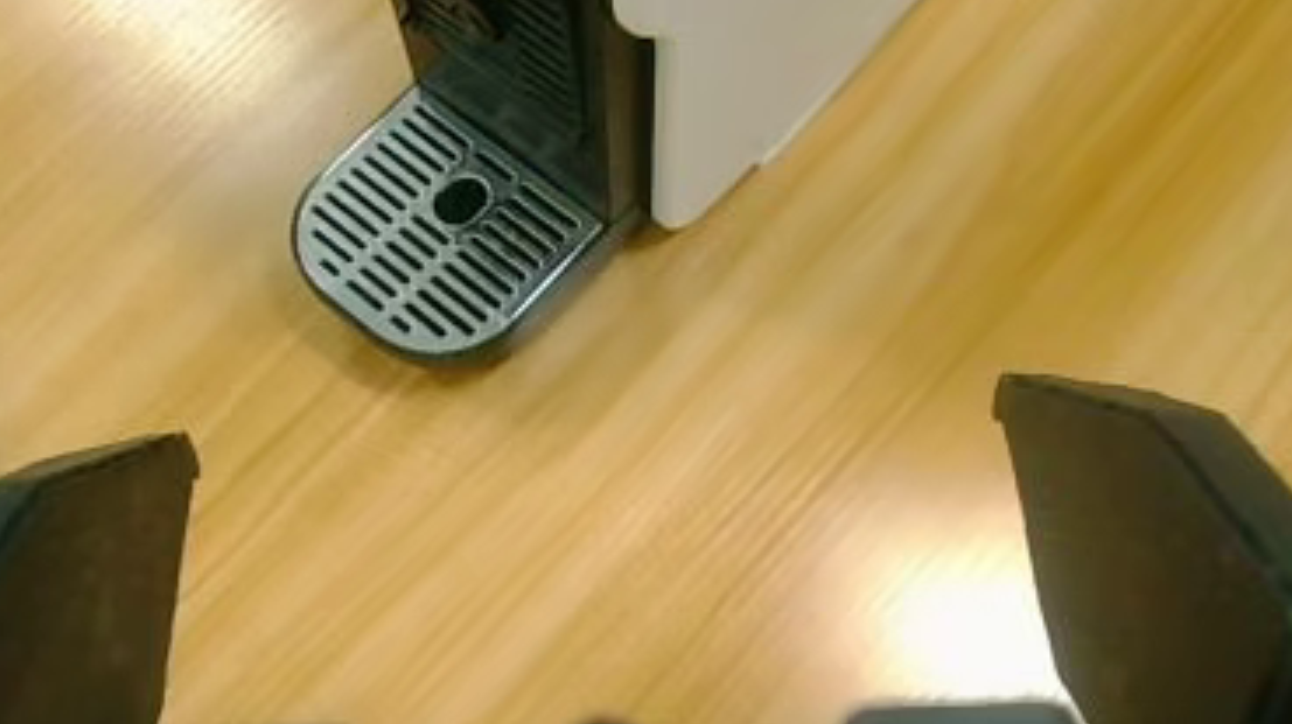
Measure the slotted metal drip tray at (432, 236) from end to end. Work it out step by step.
Real size ≈ 7.5 cm
Endpoints: (365, 329), (507, 152)
Size in pixels = sqrt((507 - 365)^2 + (329 - 152)^2) = 227 px
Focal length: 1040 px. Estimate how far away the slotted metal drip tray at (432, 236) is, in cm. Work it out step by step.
Depth = focal length * real size / size in pixels = 1040 * 7.5 / 227 = 34.4 cm
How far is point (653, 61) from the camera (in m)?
0.27
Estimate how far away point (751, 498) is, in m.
0.32
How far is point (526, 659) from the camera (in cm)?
31.0
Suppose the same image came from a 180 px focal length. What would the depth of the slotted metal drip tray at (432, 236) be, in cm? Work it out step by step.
Depth = focal length * real size / size in pixels = 180 * 7.5 / 227 = 5.9 cm
